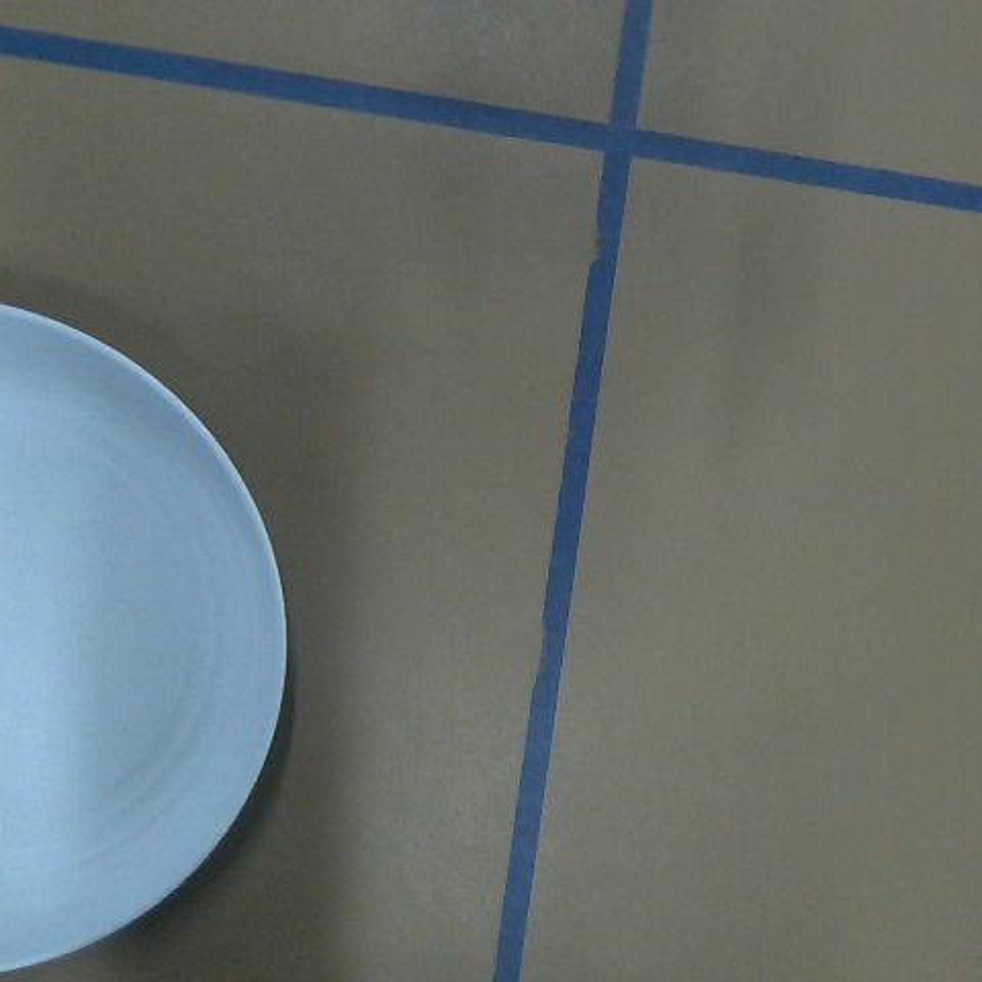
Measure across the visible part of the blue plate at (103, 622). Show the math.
True size ≈ 20.3 cm
Edges: (102, 344), (102, 935)
Apparent size = 935 - 344 = 591 px
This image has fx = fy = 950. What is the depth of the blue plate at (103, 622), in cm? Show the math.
Depth = focal length × true size / apparent size = 950 × 20.3 / 591 = 32.6 cm
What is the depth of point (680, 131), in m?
0.353
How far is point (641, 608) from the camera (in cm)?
36.2
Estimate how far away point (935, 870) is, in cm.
38.0
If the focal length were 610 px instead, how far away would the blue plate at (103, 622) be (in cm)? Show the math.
Depth = focal length × true size / apparent size = 610 × 20.3 / 591 = 21.0 cm
